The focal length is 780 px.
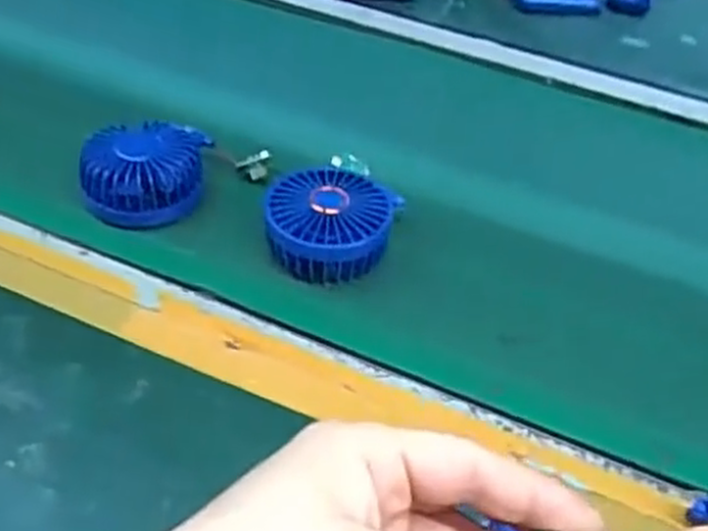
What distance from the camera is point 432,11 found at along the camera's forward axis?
2.626 ft

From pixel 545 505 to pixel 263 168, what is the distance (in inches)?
16.30

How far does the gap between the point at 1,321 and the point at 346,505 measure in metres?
0.346

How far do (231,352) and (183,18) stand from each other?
0.486 metres

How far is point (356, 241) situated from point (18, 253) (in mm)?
225

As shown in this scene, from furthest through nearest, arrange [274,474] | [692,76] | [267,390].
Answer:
[692,76] → [267,390] → [274,474]

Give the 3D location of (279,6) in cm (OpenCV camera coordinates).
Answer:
(-7.7, -26.8, 80.8)

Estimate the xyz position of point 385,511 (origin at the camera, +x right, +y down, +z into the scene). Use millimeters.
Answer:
(9, 74, 234)

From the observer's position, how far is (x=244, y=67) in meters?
0.835

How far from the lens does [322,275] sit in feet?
1.717

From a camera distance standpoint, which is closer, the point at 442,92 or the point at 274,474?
the point at 274,474

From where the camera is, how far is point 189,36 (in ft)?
2.726

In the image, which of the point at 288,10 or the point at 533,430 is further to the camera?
the point at 288,10

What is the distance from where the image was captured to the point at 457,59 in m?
0.789

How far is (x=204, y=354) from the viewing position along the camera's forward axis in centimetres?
47.0

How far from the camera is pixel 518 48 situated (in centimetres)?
77.8

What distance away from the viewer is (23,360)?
46.8 cm

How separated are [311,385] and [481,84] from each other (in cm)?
44.2

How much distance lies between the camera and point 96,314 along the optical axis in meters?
0.489

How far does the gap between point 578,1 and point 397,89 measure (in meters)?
0.214

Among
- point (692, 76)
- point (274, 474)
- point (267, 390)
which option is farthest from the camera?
point (692, 76)

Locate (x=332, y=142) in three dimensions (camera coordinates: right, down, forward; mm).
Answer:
(-21, -118, 749)

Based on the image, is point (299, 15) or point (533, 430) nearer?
point (533, 430)
